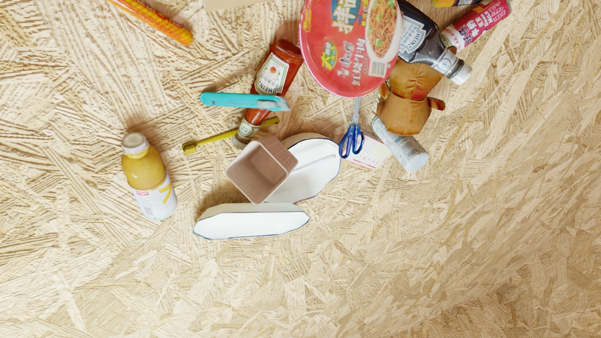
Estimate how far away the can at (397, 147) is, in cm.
93.9
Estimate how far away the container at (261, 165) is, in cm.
79.6
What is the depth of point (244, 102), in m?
0.696
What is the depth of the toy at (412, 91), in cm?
84.6
